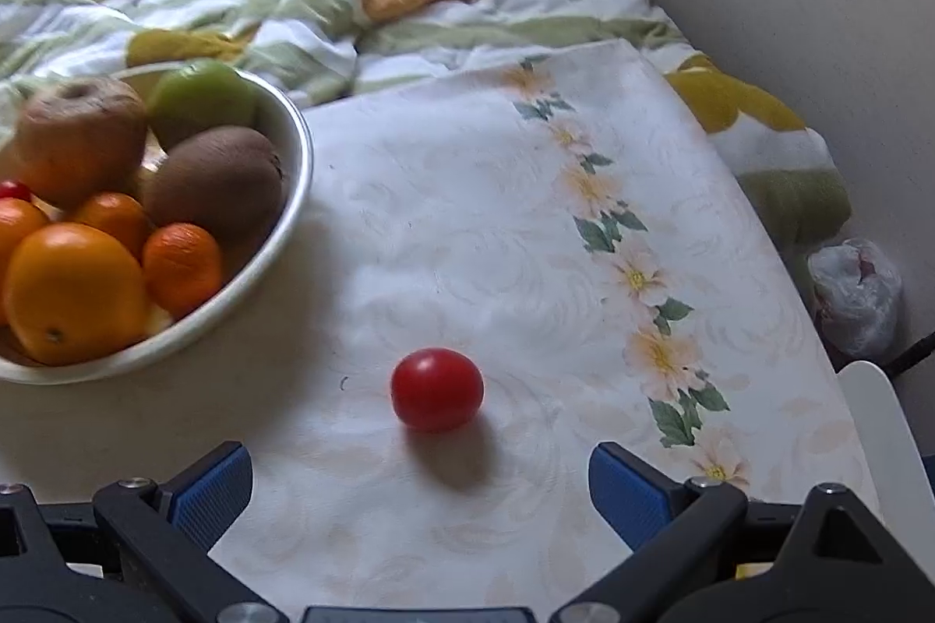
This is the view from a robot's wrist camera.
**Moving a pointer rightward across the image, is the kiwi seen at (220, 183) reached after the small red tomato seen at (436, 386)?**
no

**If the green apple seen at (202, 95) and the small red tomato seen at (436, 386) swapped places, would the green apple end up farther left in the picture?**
no

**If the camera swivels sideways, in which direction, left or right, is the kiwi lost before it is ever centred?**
right

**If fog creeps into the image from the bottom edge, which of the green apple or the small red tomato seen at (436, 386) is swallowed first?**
the small red tomato

